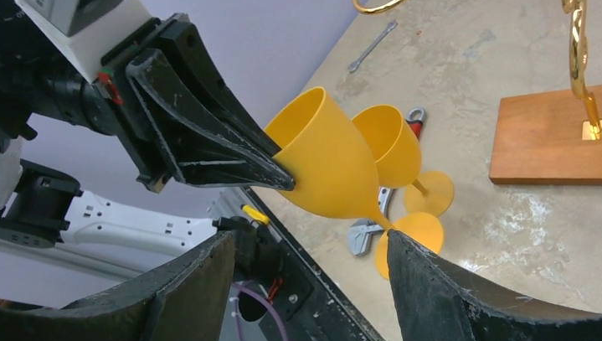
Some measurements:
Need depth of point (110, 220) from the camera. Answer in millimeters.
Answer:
I'd say 491mm.
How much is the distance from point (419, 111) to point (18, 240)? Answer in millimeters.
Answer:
About 588mm.
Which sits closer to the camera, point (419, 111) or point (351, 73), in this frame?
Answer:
The closer one is point (419, 111).
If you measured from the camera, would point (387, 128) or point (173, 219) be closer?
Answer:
Should be point (387, 128).
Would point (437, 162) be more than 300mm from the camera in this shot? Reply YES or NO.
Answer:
YES.
